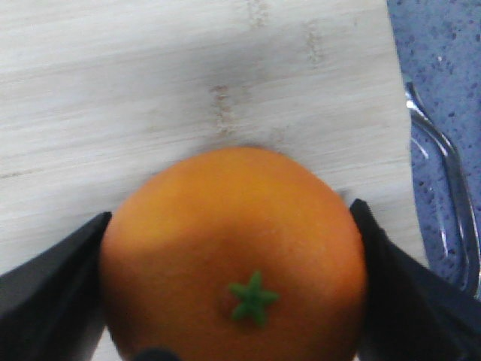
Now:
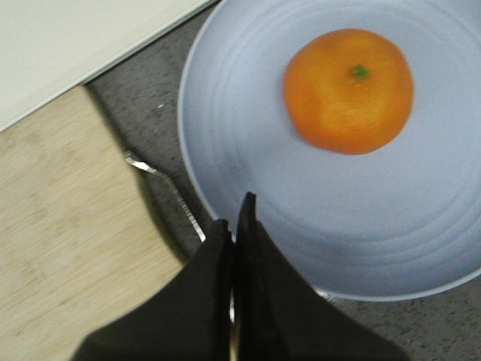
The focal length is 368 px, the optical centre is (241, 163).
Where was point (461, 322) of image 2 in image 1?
out of view
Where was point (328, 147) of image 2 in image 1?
out of view
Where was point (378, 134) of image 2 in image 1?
out of view
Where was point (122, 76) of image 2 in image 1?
out of view
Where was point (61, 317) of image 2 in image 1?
hidden
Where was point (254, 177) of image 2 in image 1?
out of view
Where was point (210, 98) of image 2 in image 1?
out of view
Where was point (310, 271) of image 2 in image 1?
out of view
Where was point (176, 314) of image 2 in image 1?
on the gripper
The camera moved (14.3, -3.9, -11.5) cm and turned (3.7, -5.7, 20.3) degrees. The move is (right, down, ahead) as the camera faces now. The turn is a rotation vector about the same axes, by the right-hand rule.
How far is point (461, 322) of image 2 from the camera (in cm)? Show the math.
Match in image 1: out of view, so can't triangulate
Estimated depth ≈ 22.7 cm
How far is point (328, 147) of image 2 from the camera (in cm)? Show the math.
Match in image 1: out of view, so can't triangulate
Estimated depth ≈ 21.7 cm
